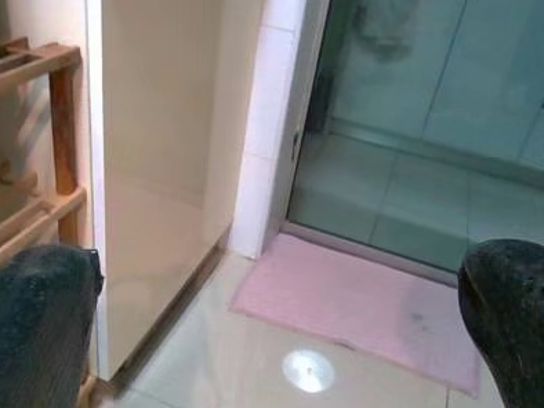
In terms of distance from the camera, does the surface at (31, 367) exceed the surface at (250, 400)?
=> No.
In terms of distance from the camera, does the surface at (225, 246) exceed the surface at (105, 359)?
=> Yes.
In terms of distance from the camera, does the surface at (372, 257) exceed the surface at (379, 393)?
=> Yes.
